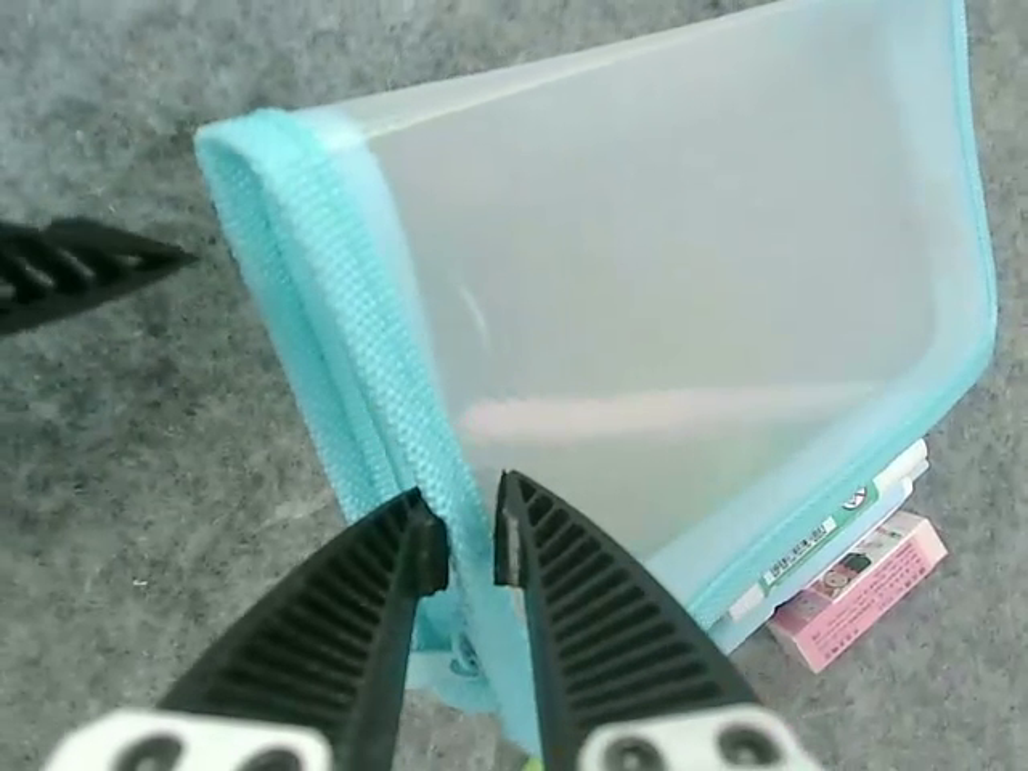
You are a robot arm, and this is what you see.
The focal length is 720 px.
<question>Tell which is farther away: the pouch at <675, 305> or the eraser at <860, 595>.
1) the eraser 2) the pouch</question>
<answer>1) the eraser</answer>
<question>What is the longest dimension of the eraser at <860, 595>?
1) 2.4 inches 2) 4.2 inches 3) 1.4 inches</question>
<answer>1) 2.4 inches</answer>
